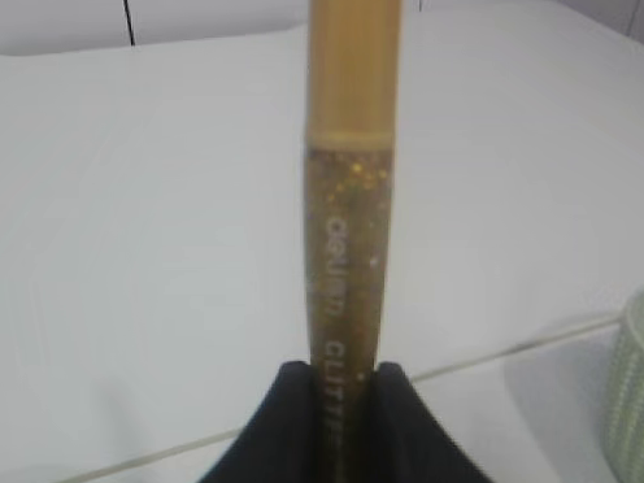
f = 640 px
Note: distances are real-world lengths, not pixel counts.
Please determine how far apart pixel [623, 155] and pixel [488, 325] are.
29.1 cm

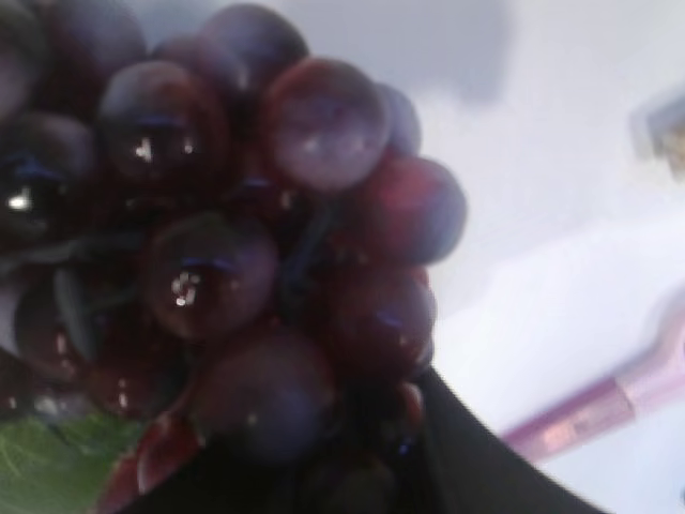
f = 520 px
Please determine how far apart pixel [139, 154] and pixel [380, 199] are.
3.5 cm

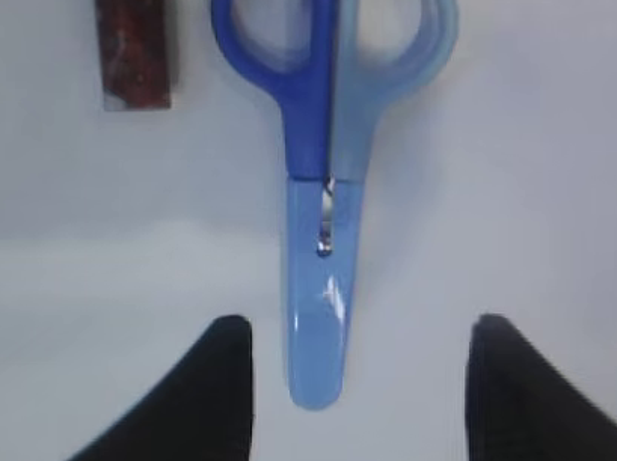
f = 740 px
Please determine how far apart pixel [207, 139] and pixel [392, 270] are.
5.8 cm

